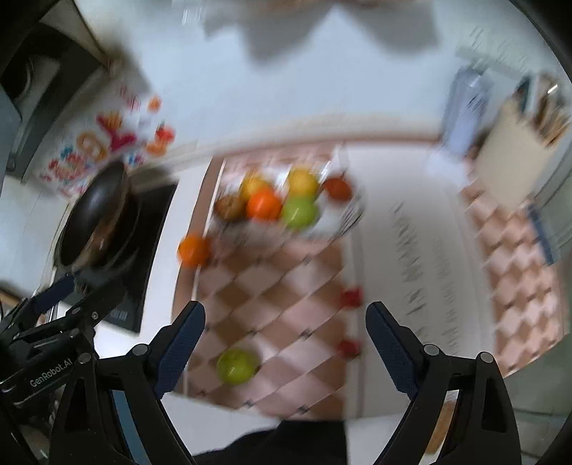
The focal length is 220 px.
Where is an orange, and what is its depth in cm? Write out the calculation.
Pixel: (193, 249)
Edges: (194, 233), (194, 267)
Size in pixels = 267 - 233 = 34 px
True size ≈ 6.1 cm
Distance = focal length * true size / size in pixels = 220 * 6.1 / 34 = 39.5 cm
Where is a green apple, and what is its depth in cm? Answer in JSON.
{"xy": [237, 365], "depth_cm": 26.7}
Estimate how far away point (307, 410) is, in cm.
25.6
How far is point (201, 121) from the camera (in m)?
0.451
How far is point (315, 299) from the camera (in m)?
0.332
